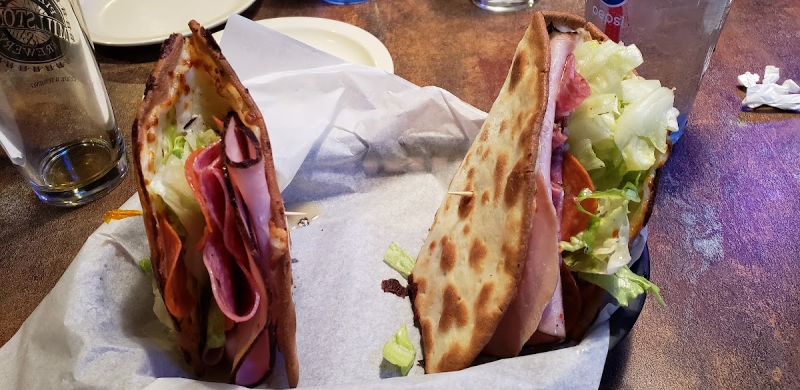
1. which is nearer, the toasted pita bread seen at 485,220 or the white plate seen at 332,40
The toasted pita bread, by the look of it.
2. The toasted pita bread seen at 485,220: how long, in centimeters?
It's about 18.6 cm long.
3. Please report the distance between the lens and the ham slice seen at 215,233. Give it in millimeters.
Roughly 327 mm from the viewpoint.
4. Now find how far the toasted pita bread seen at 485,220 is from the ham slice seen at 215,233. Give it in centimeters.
Straight line: 13.2 cm.
